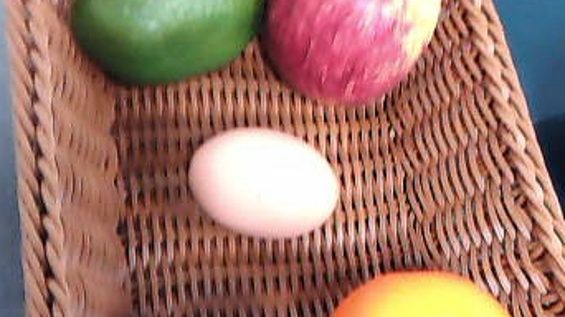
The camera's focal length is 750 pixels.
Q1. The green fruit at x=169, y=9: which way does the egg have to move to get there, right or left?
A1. Left

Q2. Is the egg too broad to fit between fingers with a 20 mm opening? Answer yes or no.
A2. Yes

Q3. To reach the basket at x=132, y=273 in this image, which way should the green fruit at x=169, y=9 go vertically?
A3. Down

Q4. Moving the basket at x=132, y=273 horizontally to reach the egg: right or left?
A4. Right

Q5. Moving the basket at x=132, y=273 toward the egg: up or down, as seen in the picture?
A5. Up

